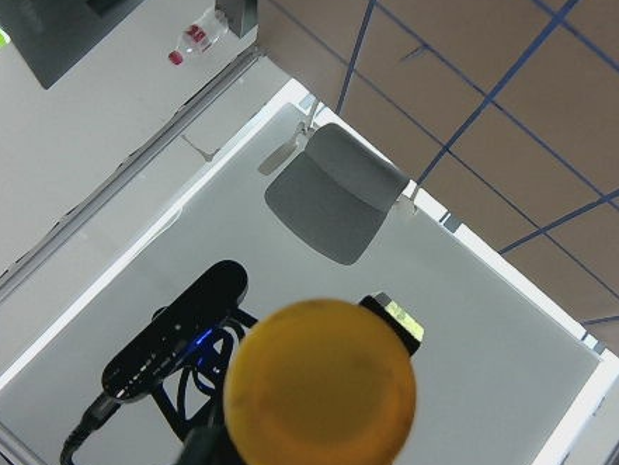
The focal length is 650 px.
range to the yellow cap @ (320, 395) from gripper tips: 31 mm
